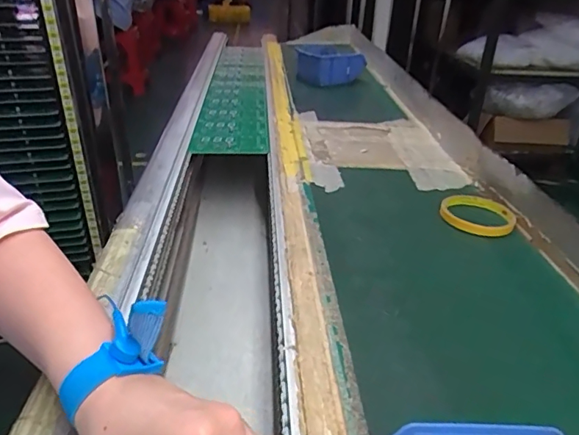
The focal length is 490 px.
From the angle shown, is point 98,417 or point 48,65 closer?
point 98,417

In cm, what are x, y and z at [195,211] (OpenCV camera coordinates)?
(-14.7, -0.9, 75.7)

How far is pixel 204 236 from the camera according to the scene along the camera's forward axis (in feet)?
2.448

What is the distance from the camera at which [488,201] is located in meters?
0.618

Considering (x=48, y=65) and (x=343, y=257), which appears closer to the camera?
(x=343, y=257)

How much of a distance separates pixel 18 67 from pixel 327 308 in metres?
0.694

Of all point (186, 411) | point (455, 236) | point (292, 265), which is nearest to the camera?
point (186, 411)

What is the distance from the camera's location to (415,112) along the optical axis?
1.045m

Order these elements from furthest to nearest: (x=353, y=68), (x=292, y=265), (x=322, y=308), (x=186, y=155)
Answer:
(x=353, y=68) → (x=186, y=155) → (x=292, y=265) → (x=322, y=308)

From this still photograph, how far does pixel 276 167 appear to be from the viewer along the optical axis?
2.308 feet

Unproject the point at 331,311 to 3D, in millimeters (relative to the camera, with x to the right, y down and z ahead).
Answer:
(36, 79, 408)

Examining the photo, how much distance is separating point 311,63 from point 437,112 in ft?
1.351

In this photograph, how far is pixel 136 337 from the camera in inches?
10.95

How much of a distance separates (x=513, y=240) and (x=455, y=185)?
0.169m

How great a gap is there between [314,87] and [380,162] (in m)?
0.488

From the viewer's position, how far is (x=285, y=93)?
1095mm

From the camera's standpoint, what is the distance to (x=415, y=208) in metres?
0.610

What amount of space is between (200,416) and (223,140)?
2.091ft

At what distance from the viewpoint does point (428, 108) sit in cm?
94.8

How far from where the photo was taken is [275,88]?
1136 mm

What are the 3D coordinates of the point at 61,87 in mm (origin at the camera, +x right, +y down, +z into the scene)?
(-388, -222, 826)

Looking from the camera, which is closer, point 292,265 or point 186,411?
point 186,411

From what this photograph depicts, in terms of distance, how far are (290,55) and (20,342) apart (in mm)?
1345
